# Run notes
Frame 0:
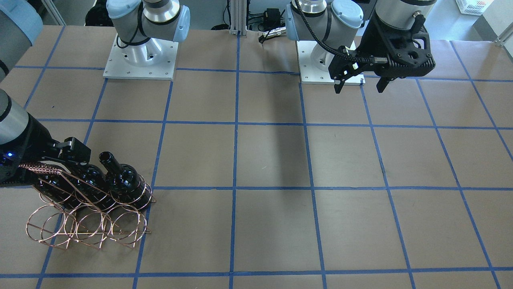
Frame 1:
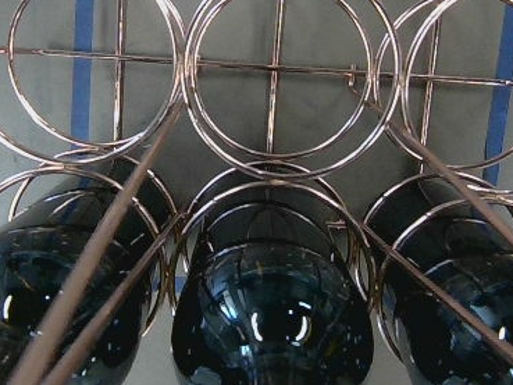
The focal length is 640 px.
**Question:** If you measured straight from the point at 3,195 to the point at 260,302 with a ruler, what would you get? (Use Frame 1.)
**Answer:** 23.2 cm

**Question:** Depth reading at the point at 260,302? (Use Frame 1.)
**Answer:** 20.3 cm

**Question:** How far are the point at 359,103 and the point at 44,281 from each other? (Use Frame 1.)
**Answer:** 21.5 cm

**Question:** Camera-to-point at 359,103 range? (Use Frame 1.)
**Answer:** 36.2 cm

